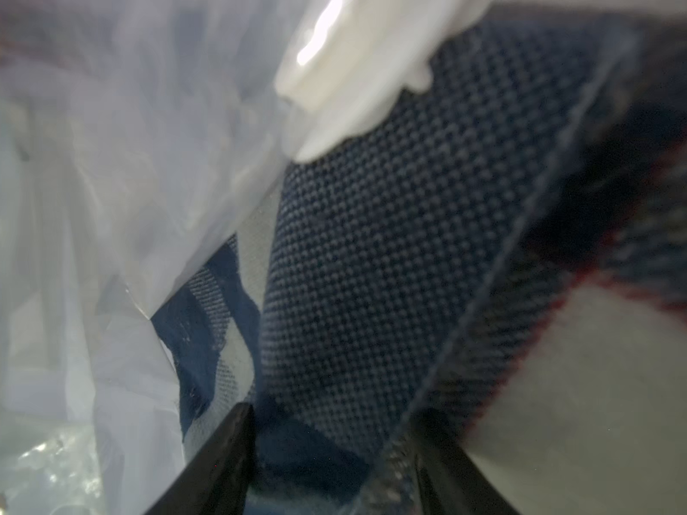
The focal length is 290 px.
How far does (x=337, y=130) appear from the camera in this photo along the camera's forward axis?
67mm

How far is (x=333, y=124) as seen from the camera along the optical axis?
0.219 feet

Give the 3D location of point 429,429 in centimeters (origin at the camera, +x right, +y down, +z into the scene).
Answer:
(2.2, 4.2, 7.8)

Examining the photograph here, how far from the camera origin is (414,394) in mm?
75

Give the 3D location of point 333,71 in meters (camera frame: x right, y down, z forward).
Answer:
(-0.002, -0.038, 0.063)

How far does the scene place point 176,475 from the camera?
0.18 metres

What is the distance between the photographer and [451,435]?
7.8cm

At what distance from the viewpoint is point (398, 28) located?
5.7cm

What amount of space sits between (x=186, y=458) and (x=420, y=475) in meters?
0.16

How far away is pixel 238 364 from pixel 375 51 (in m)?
0.12

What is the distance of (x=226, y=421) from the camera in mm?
82

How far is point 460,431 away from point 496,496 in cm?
1.6

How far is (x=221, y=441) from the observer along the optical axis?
0.07 m

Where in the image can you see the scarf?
[388, 246]
